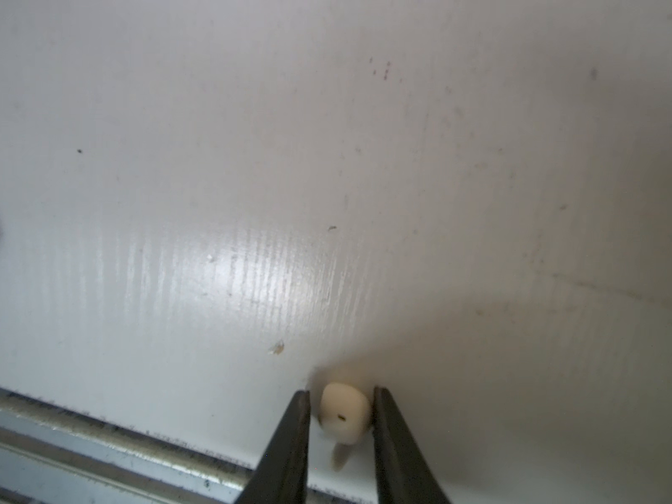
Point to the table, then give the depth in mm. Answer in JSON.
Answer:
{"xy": [233, 174], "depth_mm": 92}

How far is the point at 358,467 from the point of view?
0.10 meters

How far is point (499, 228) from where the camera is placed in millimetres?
83

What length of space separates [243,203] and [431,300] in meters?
0.07

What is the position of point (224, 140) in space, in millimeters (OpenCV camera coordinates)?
(-36, -34, 90)

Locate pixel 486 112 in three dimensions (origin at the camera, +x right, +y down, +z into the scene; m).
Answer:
(0.043, -0.037, 0.078)

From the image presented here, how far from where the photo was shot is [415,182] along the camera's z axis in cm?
8.4

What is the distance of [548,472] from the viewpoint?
93 millimetres

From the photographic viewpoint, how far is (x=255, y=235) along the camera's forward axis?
95 millimetres

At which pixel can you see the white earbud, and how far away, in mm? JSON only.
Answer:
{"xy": [342, 412], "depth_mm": 90}

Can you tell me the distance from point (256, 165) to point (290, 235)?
0.02 metres

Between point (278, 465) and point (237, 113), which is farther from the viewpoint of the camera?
point (237, 113)

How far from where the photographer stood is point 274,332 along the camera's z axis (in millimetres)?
100

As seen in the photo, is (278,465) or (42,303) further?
(42,303)

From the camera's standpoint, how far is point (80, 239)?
10.5cm

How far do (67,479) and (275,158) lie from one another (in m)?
0.16

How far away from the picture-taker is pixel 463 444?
96mm

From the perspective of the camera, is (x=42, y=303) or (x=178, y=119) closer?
(x=178, y=119)
